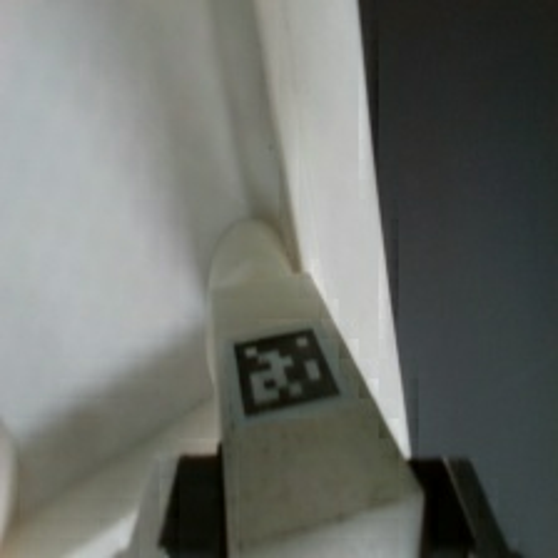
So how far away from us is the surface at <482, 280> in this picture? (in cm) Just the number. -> 17.0
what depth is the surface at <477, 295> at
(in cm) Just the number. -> 17.2
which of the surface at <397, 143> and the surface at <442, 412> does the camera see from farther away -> surface at <442, 412>
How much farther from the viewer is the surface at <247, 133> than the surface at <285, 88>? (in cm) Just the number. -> 2.7
